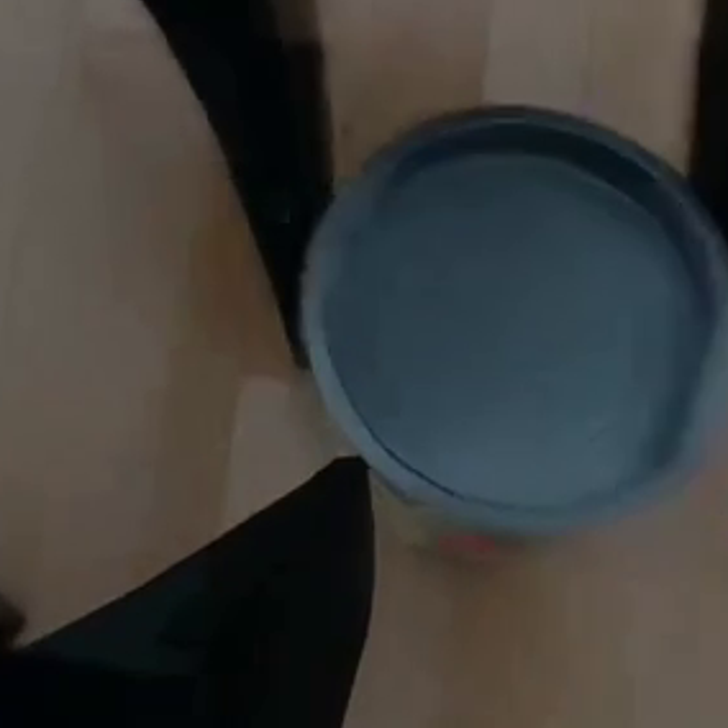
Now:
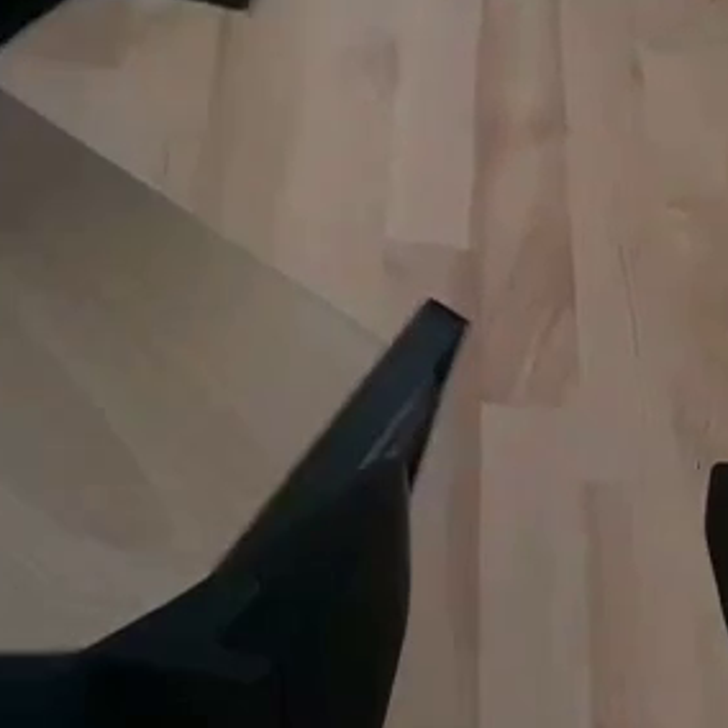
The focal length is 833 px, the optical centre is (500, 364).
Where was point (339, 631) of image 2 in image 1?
on the gripper
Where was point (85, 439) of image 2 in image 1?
out of view
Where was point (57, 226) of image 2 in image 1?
out of view
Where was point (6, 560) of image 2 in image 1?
out of view
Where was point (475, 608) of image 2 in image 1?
out of view
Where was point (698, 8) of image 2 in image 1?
out of view
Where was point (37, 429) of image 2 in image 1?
out of view
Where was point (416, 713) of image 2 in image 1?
out of view
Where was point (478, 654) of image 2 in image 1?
out of view
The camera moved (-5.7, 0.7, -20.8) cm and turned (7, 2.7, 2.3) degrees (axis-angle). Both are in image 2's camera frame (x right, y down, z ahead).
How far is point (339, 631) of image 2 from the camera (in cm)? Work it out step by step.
Same point in image 1: it moves with the camera, so can't triangulate
Depth ≈ 7.2 cm
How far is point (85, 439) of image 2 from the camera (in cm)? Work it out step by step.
Same point in image 1: out of view, so can't triangulate
Depth ≈ 19.5 cm
